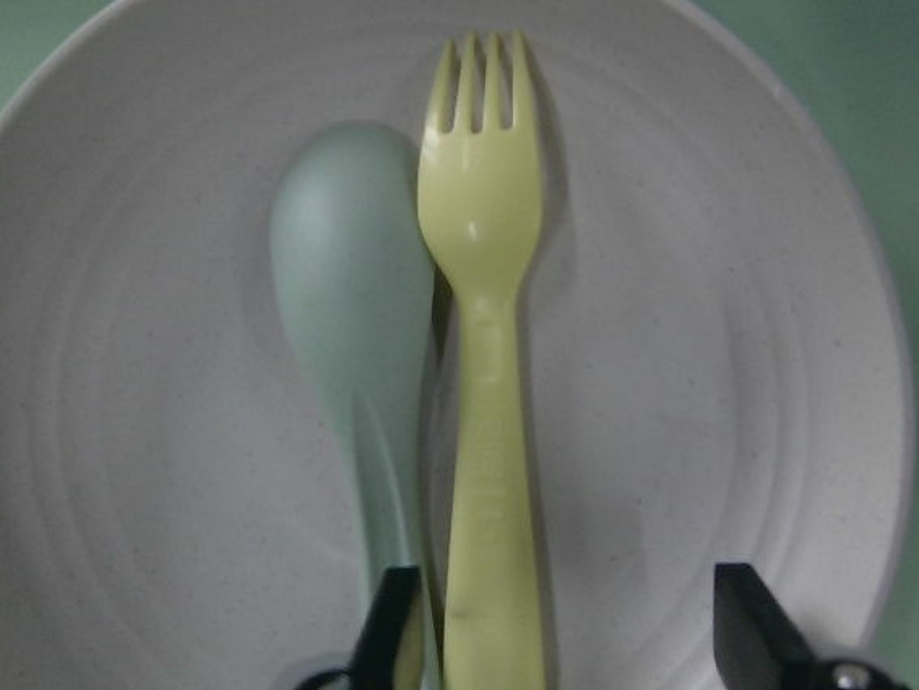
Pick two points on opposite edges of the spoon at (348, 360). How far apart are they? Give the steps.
Actual span: about 2.7 cm
Edge pixels: (300, 367), (427, 349)
Apparent span = sqrt((427 - 300)^2 + (367 - 349)^2) = 128 px
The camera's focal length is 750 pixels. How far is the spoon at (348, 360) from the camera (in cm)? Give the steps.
Distance = focal length * actual span / apparent span = 750 * 2.7 / 128 = 15.8 cm
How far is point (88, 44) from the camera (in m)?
0.150
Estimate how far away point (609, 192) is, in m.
0.166
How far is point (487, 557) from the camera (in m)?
0.159
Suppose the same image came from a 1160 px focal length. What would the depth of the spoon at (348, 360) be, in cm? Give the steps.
Distance = focal length * actual span / apparent span = 1160 * 2.7 / 128 = 24.5 cm
